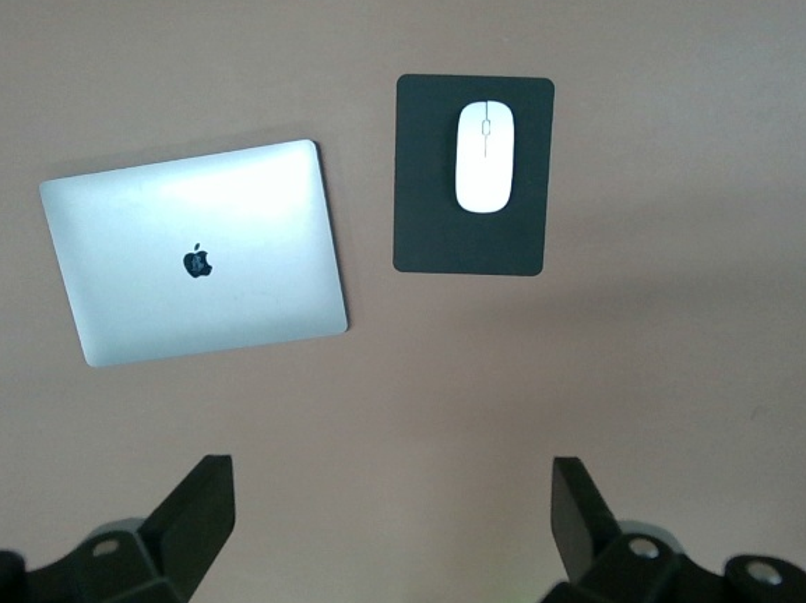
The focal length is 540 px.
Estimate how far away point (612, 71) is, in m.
0.560
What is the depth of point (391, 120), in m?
0.571
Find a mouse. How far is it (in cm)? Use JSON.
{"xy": [485, 134], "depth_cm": 55.1}
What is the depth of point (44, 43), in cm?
55.9
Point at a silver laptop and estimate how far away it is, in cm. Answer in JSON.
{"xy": [196, 254], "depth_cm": 59.0}
